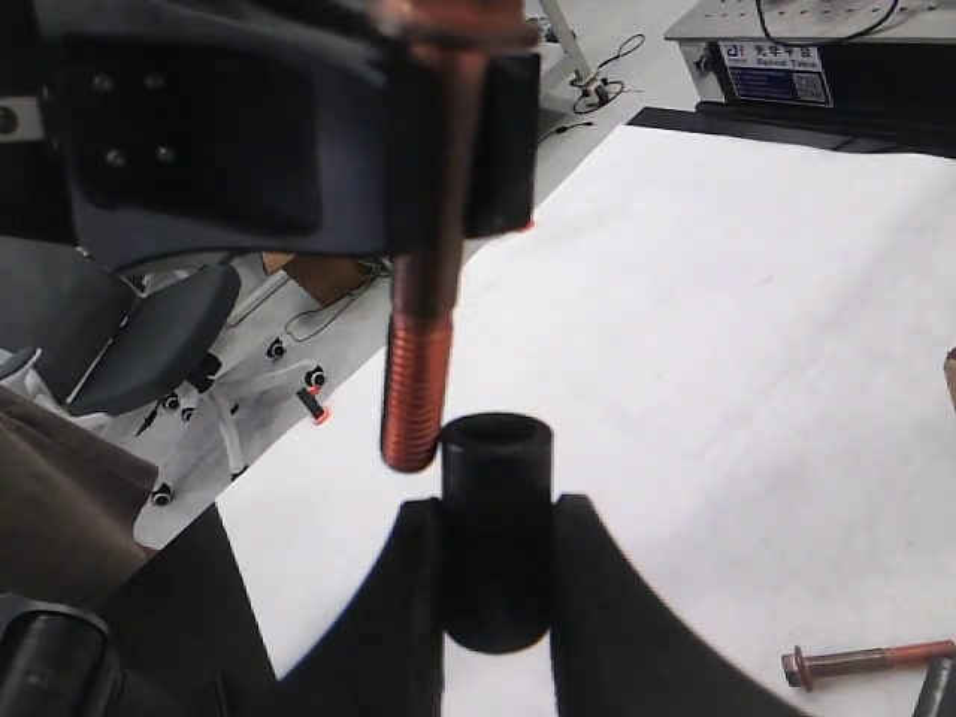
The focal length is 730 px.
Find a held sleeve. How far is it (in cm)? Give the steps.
Location: (498, 447)
Edges: (495, 653), (497, 413)
Apparent span = sqrt((497 - 495)**2 + (653 - 413)**2) = 240 px
True span ~ 3.5 cm
Depth = focal length * true span / apparent span = 730 * 3.5 / 240 = 10.6 cm
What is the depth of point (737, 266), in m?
0.574
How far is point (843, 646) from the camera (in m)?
0.357
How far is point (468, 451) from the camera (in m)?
0.107
